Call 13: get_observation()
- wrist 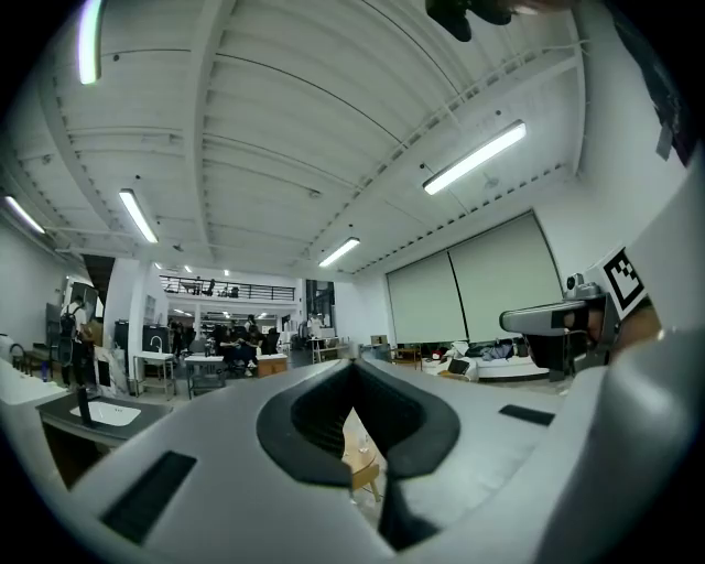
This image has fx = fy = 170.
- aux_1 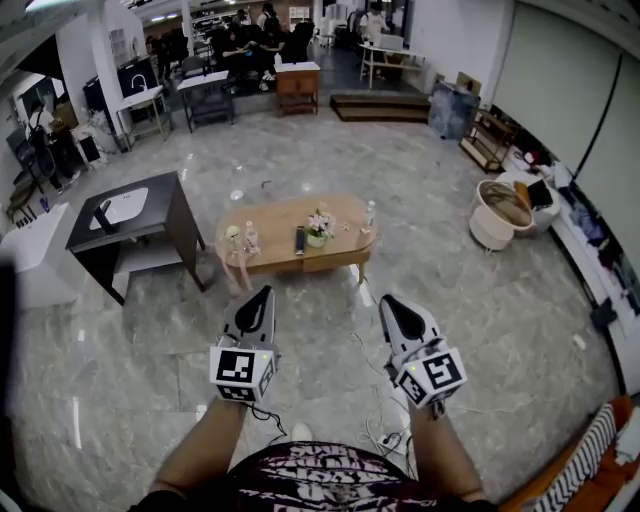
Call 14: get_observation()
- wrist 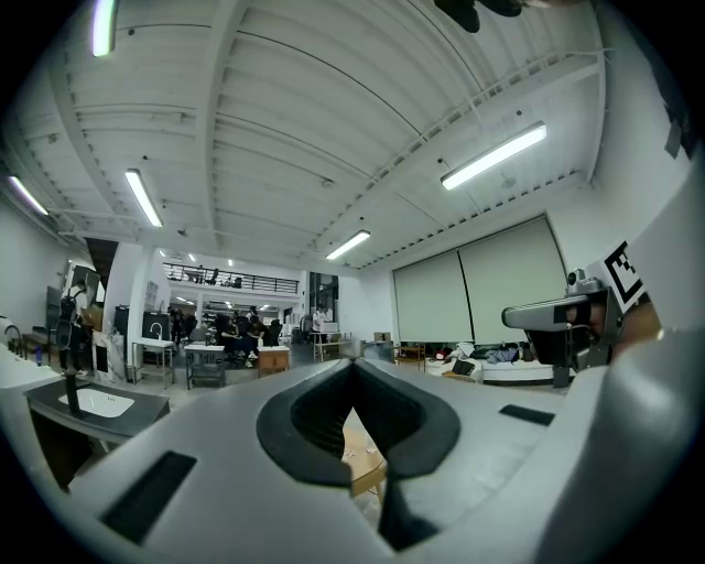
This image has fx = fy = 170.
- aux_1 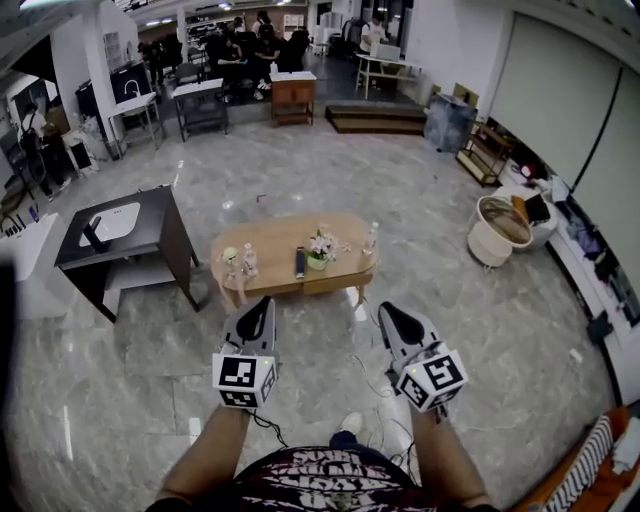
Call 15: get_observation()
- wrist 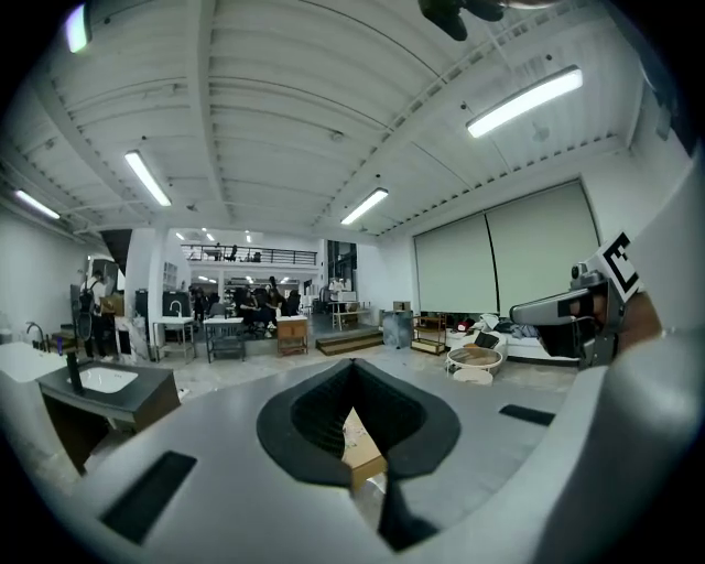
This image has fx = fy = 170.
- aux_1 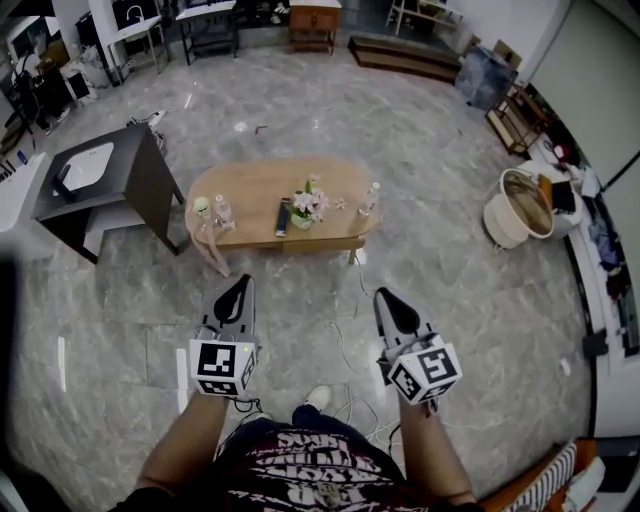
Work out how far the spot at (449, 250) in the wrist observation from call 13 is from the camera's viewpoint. ~3.14 meters
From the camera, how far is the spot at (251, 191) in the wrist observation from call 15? ~2.31 meters
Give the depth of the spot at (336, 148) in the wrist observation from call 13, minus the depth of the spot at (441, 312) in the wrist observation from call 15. -1.95 meters
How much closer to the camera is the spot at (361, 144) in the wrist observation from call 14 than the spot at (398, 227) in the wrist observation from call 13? 1.54 meters
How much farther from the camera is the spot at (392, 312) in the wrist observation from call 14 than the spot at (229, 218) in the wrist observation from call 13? 1.95 meters
